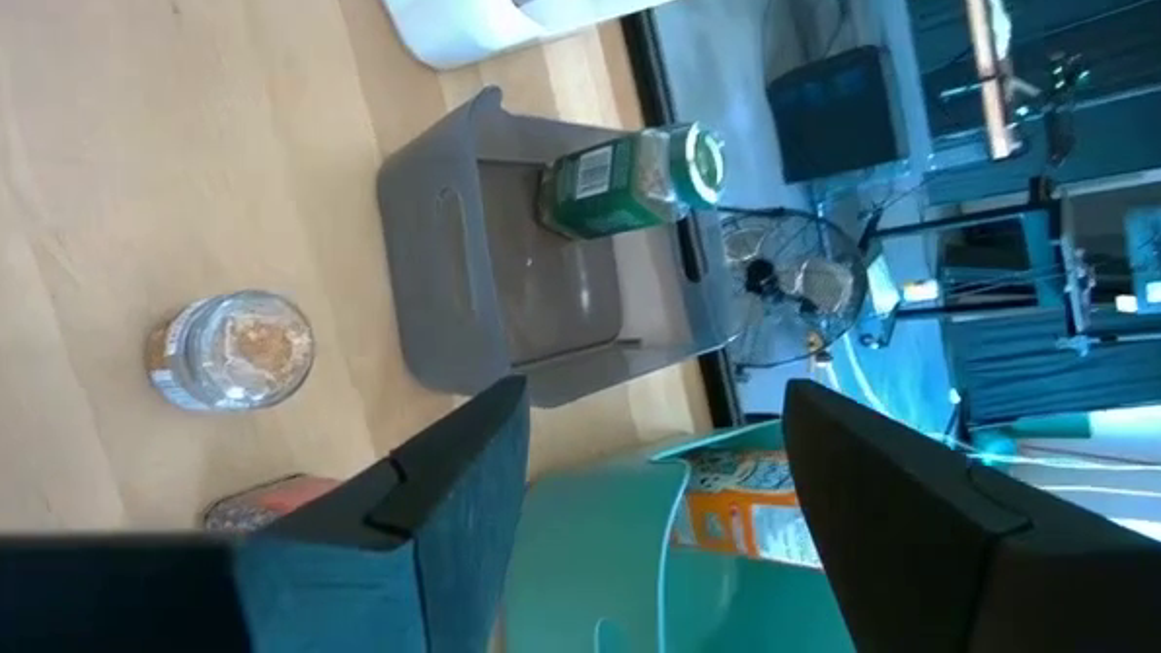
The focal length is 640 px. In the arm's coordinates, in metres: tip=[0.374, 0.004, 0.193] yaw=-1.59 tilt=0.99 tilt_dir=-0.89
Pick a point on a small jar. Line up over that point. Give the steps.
Small jar: pixel (228, 353)
Going straight down, the gripper lands at: (221, 419)
Gap right in the image ≈ -0.019 m
Gap up in the image ≈ 0.019 m
Image right, in the arm's axes = (cos(yaw), sin(yaw)) = (cos(-1.59), sin(-1.59)) = (-0.019, -1.000)
Image up, in the arm's axes = (-sin(yaw), cos(yaw)) = (1.000, -0.019)
Move = gap right × image right + gap up × image up = -0.019 × (-0.019, -1.000) + 0.019 × (1.000, -0.019) = (0.019, 0.019) m
New position = tip + move = (0.374, 0.004) + (0.019, 0.019) = (0.393, 0.023) m
Length of the move = √(0.019² + 0.019²) = 0.027 m
Lined up before the move (within 0.02 m)? 0.027 ≥ 0.02, so no
